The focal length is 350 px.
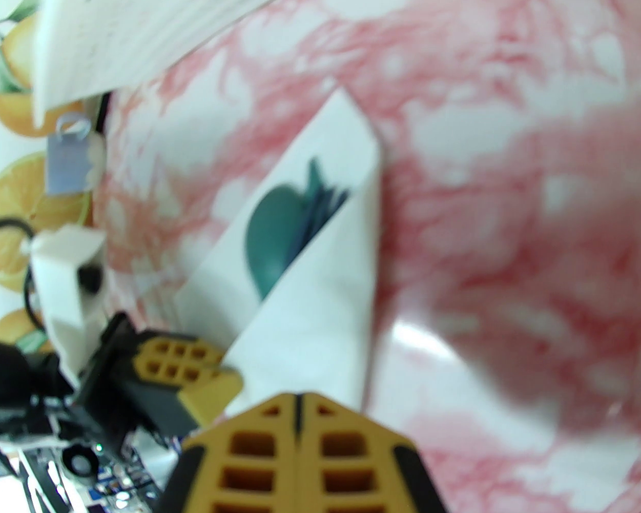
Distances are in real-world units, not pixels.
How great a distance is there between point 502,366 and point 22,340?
794 millimetres

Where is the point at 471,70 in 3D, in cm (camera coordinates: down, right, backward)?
(-5.4, 4.6, -8.3)

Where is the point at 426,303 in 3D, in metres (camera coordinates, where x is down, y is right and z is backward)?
(0.015, 0.035, -0.108)

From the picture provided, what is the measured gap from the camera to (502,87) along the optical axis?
0.077 m

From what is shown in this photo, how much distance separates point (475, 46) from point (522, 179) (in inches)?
1.66

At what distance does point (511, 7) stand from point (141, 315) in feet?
1.349

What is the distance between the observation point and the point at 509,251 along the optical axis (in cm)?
8.7

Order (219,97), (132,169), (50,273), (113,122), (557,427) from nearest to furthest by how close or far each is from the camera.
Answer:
(557,427) < (50,273) < (219,97) < (132,169) < (113,122)

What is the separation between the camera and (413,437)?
118 millimetres

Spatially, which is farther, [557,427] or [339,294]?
[339,294]

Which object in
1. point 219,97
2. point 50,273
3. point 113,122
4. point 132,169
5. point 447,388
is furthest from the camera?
point 113,122

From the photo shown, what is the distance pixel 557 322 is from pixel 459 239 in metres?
0.041

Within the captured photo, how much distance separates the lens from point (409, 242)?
0.110 m

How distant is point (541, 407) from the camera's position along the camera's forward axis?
8.2cm

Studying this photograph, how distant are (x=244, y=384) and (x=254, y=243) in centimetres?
9.2

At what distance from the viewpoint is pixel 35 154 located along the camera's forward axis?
0.438 m

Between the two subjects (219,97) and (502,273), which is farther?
(219,97)

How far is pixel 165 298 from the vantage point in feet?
0.895

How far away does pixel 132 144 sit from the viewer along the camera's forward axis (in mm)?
290

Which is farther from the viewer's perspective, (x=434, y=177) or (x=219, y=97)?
(x=219, y=97)

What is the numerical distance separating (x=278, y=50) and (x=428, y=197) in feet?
0.321

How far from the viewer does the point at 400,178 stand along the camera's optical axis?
108 mm

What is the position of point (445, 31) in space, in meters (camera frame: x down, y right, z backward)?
(-0.070, 0.041, -0.084)
